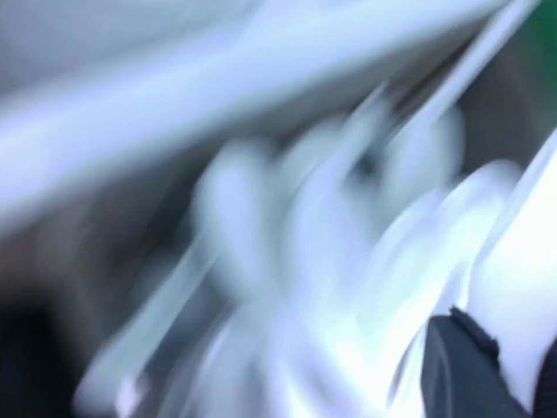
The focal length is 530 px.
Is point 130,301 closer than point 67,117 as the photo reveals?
No

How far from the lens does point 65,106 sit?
167mm

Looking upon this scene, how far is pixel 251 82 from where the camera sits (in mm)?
193

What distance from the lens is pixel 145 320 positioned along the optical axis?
211mm

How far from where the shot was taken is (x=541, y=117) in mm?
332

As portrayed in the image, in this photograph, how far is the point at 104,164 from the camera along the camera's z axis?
16.7 cm

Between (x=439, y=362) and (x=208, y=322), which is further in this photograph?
(x=208, y=322)

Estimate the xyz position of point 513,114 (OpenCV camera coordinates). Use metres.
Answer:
(0.150, -0.061, 0.336)

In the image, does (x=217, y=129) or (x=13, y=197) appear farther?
(x=217, y=129)

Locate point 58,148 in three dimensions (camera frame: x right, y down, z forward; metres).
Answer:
(-0.067, -0.018, 0.163)

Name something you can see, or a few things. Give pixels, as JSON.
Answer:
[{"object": "white spoon", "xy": [548, 220]}]

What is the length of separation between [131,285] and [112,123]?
0.324ft

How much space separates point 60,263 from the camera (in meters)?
0.218

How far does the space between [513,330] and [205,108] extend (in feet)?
0.407

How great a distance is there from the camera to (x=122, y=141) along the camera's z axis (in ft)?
0.556

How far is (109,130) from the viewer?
6.65 inches

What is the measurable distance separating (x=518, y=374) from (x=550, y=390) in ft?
0.036

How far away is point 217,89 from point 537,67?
0.239m
